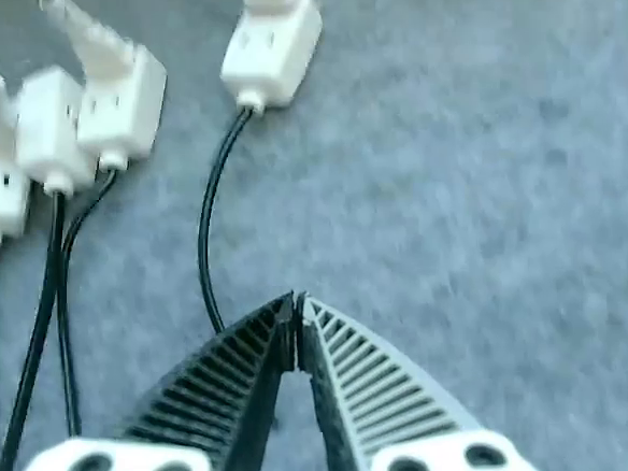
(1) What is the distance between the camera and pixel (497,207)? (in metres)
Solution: 0.162 metres
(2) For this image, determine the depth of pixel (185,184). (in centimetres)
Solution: 20.6 centimetres
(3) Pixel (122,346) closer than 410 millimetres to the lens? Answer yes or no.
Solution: yes
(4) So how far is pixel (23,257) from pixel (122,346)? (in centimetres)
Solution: 7.2 centimetres
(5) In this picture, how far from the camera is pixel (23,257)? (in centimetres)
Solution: 21.7 centimetres
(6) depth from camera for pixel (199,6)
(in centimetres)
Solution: 24.9 centimetres
